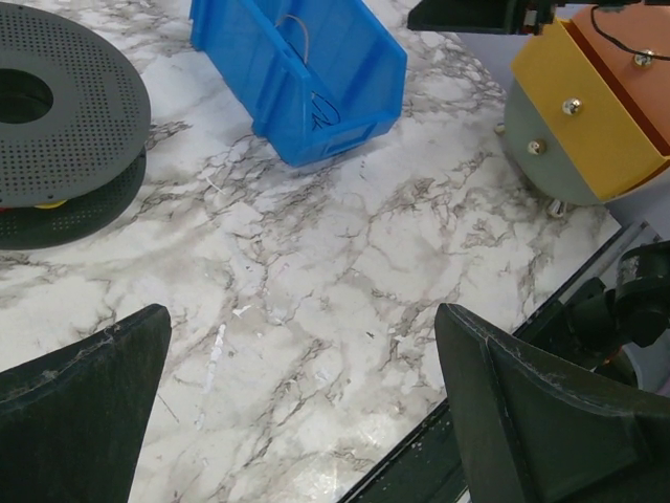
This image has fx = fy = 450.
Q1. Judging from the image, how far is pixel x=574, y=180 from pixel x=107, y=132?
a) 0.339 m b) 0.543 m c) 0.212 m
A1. b

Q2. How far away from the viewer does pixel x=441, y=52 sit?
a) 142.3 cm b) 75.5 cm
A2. b

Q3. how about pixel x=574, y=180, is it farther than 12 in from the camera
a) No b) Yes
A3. b

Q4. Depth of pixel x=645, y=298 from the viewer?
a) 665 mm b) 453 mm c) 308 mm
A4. b

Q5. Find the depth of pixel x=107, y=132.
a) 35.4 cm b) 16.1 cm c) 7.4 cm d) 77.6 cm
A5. a

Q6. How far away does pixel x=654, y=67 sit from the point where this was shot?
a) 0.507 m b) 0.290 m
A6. a

